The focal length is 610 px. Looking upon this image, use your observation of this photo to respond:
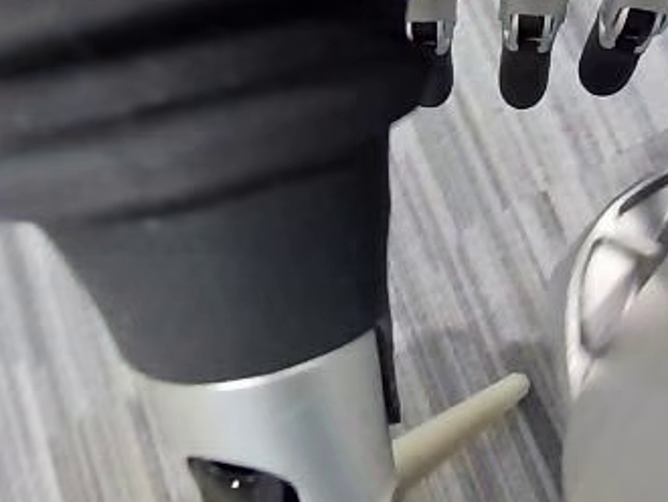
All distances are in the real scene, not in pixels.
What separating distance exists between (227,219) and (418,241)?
614 millimetres

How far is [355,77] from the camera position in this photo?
5.5 cm

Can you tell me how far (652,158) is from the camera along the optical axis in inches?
21.40

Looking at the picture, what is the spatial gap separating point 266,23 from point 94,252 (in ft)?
0.085

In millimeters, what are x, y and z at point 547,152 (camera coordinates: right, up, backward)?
(216, 100, -598)

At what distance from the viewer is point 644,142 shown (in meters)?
0.549

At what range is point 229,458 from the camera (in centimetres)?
6.5

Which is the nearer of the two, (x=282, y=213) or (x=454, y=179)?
(x=282, y=213)

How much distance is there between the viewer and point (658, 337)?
105mm

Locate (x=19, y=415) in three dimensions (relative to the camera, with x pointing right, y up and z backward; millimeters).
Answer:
(-434, -232, -950)

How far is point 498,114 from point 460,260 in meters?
0.159

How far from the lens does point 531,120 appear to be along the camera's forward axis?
1.998ft

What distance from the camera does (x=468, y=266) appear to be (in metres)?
0.631

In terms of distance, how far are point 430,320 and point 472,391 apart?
8.6 cm

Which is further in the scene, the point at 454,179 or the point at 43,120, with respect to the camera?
the point at 454,179

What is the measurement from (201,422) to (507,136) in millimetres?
604

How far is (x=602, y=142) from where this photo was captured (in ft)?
1.870

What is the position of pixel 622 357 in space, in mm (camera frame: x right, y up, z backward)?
(57, -21, -115)

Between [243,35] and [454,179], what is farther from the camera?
[454,179]

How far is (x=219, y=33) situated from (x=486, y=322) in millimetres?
596

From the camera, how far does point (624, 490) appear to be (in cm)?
10.0
